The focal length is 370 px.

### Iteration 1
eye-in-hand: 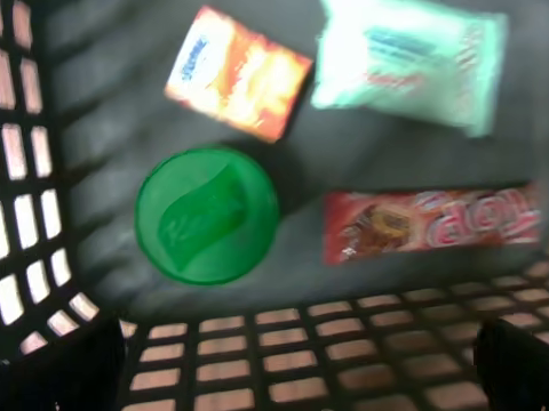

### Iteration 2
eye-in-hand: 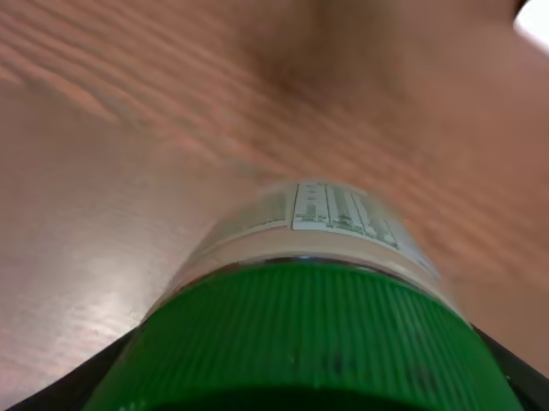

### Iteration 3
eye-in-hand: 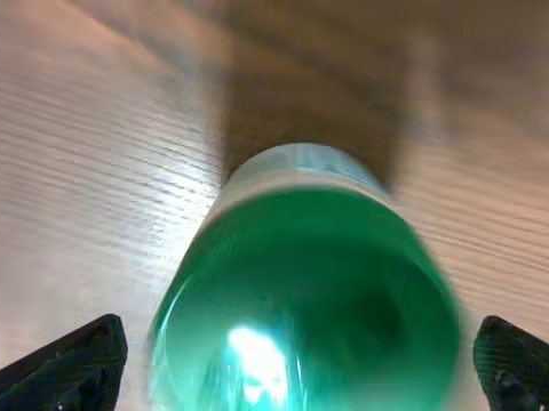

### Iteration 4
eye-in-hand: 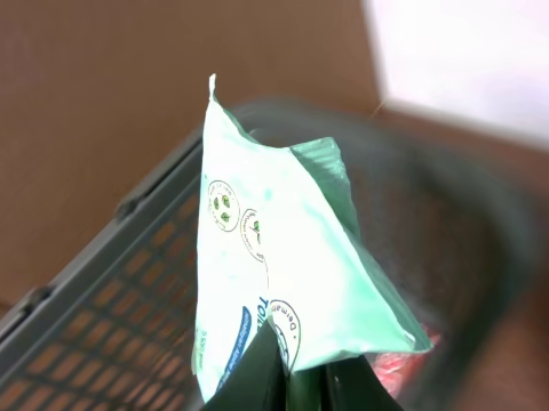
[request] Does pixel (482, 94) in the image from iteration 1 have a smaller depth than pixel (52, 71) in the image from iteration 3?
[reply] No.
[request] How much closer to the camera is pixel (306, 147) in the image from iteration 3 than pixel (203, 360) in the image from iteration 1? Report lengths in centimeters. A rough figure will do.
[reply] 7
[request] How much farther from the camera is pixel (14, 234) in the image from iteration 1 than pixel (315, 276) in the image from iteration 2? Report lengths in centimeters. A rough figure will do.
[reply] 12
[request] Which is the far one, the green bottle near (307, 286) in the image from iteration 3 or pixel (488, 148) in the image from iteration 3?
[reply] pixel (488, 148) in the image from iteration 3
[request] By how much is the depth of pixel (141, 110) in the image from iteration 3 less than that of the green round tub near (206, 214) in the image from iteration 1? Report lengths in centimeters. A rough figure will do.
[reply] 3
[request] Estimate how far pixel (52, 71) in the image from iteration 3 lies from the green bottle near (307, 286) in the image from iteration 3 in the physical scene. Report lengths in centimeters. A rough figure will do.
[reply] 13
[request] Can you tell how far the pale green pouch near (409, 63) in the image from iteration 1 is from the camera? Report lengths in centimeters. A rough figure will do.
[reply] 23
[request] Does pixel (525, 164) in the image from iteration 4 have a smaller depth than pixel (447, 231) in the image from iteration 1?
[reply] No.
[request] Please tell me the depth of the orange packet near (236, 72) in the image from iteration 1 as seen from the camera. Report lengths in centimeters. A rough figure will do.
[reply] 21
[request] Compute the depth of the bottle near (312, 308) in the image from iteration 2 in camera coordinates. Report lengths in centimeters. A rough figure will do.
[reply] 5
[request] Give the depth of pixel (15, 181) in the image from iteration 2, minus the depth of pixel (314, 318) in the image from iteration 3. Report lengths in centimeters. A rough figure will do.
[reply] 19
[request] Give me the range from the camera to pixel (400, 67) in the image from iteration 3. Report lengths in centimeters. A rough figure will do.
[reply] 13
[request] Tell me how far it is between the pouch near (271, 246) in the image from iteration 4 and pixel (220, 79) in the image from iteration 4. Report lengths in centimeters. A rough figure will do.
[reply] 37
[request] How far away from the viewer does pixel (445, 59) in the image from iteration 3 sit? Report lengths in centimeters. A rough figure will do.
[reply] 13
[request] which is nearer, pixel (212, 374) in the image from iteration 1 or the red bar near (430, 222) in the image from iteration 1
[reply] pixel (212, 374) in the image from iteration 1
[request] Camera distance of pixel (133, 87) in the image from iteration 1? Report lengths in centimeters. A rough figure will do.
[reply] 24
